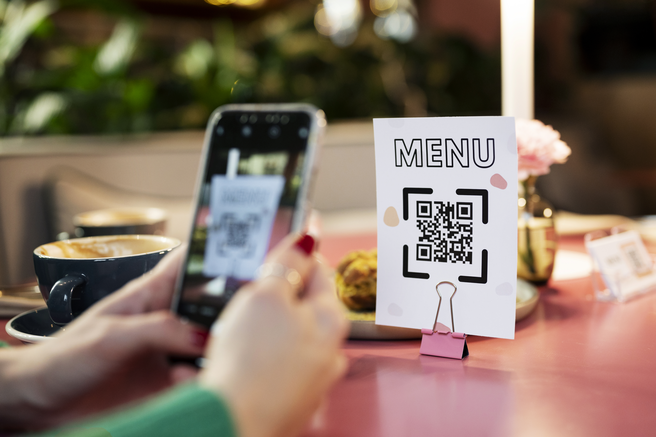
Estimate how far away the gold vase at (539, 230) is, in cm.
84.5
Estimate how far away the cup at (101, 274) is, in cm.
66.3
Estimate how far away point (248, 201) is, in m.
0.503
